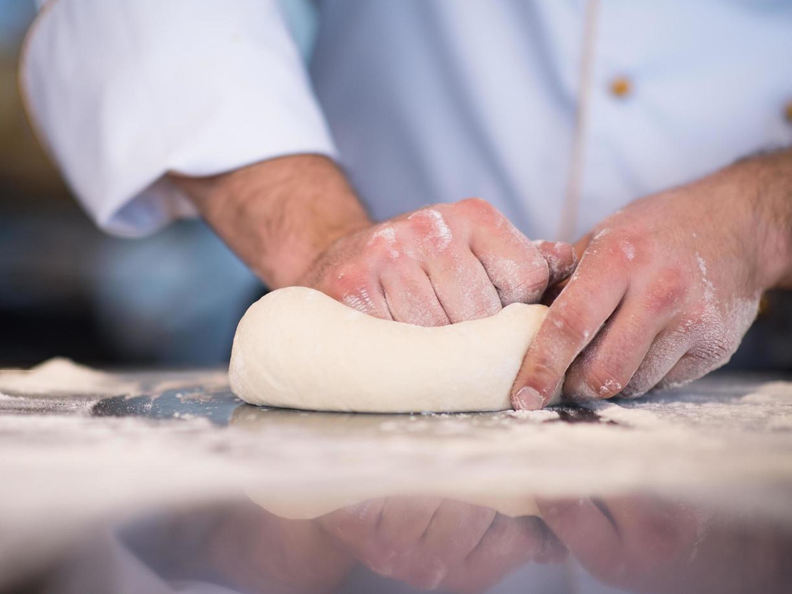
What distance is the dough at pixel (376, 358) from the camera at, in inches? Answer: 18.4 inches from the camera.
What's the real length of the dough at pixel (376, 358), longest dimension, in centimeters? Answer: Roughly 14.0 centimeters at its longest.
